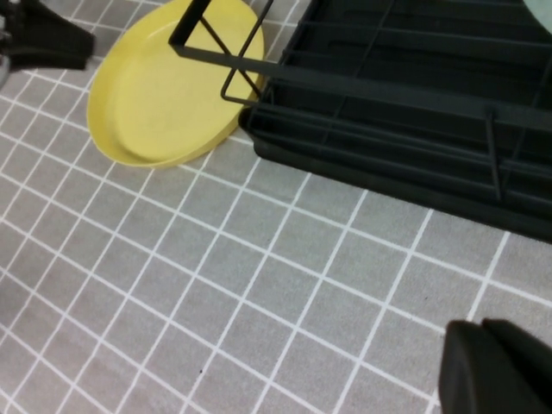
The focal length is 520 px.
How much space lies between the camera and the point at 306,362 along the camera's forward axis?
340 millimetres

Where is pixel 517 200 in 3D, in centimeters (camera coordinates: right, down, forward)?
(14.5, -1.1, 31.5)

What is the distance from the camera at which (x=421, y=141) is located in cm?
34.8

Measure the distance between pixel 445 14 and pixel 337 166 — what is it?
5.47 inches

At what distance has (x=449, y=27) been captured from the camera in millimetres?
381

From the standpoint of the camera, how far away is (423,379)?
1.010 feet

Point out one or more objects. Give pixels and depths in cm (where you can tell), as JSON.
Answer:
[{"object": "plate", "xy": [172, 86], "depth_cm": 48.7}, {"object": "rack", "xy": [413, 86]}]

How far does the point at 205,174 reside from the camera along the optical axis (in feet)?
1.42

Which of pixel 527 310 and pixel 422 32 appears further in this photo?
pixel 422 32

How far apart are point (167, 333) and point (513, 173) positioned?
0.26 m

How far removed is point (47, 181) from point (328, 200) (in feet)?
0.95

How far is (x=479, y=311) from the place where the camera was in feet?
1.01

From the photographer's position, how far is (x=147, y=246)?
0.43m

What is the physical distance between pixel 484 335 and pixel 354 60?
0.34m

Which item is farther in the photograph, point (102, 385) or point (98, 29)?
point (98, 29)

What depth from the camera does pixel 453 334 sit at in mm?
112

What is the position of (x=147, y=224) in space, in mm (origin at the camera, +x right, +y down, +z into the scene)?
(-106, 5, 438)

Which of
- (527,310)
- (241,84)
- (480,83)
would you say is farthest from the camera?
(241,84)
